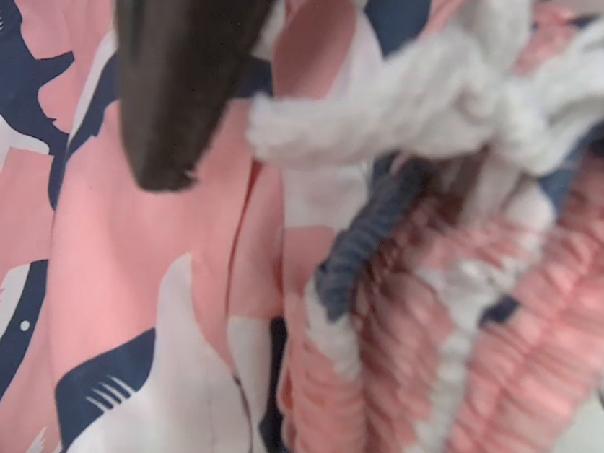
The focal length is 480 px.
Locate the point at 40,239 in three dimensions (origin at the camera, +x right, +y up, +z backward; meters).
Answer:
(-0.109, -0.005, -0.220)

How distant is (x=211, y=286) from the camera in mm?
122

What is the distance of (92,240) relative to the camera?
14.5cm

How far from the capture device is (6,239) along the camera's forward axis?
228mm

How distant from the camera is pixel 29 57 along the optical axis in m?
0.27

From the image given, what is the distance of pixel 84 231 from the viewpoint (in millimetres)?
147

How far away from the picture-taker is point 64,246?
14.9 centimetres

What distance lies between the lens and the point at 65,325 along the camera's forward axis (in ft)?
0.47

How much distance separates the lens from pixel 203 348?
123mm

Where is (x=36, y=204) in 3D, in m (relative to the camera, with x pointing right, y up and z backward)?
(-0.115, 0.009, -0.229)

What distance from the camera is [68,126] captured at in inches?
9.38
